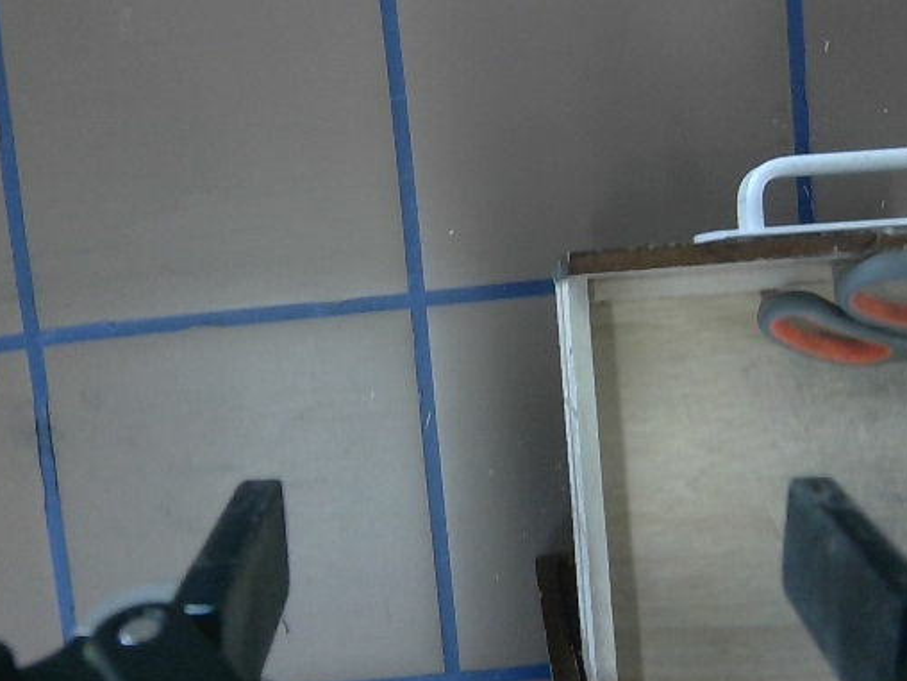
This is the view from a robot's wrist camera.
1. Can you see if the scissors located at (x=895, y=313) is left of the fingertips?
No
2. Robot, how far forward along the gripper's pointing direction is the scissors located at (x=895, y=313) from your fingertips?
19.7 centimeters
